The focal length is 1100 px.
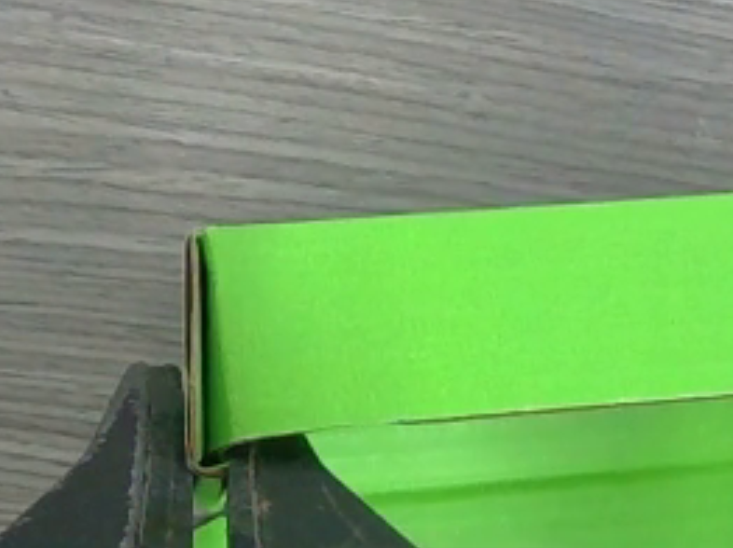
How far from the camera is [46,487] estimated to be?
0.175 metres

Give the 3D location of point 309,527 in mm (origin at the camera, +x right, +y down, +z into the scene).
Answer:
(-5, 21, 93)

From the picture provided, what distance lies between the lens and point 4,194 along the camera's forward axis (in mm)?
182

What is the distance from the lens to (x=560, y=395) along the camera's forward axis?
111 mm

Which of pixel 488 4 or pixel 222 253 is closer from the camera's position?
pixel 222 253

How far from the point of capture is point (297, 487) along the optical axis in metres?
0.103

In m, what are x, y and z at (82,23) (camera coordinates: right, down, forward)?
(-0.051, -0.045, 0.192)

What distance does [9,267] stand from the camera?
0.591 feet

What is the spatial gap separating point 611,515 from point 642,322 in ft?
0.287

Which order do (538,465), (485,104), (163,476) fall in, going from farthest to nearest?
(485,104)
(538,465)
(163,476)

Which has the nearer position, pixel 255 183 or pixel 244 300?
pixel 244 300

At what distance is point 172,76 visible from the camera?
0.641 feet

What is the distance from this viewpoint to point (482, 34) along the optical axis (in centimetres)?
21.7

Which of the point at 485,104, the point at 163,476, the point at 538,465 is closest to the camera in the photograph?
the point at 163,476

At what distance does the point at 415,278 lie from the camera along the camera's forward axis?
0.372 feet

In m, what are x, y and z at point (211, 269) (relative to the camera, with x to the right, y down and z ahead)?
(-0.016, 0.000, 0.111)

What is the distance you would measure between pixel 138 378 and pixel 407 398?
49 mm

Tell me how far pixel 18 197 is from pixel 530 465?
99 mm

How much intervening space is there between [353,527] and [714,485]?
0.121m

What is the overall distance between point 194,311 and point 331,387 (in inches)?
0.64

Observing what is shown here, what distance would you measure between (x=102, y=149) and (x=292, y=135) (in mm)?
35

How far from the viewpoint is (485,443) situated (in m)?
0.190

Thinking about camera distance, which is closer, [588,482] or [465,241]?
[465,241]
